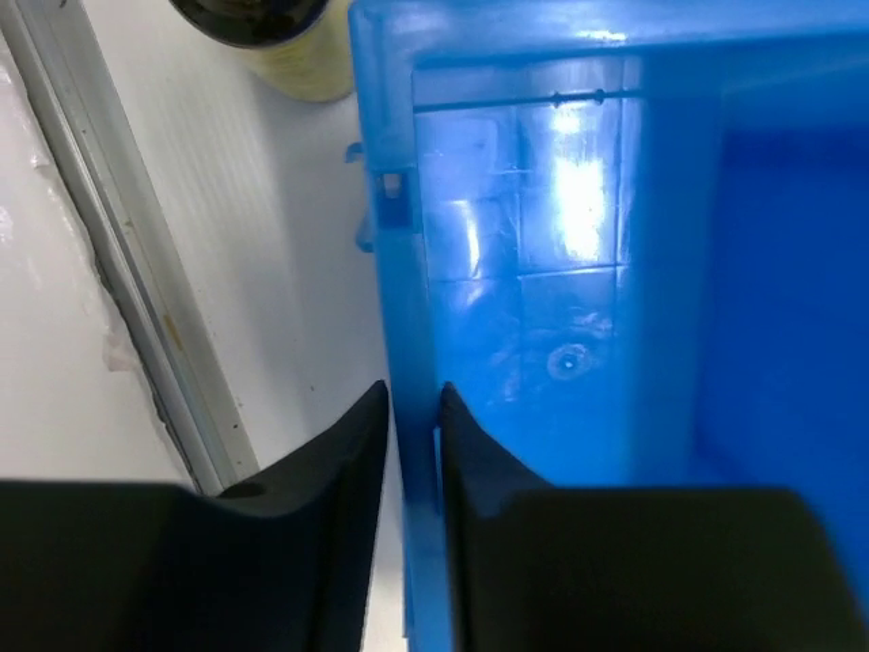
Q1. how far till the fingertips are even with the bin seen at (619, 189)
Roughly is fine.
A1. 9 cm

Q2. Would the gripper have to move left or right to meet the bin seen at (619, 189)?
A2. Right

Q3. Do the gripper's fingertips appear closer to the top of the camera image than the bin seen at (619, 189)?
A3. No

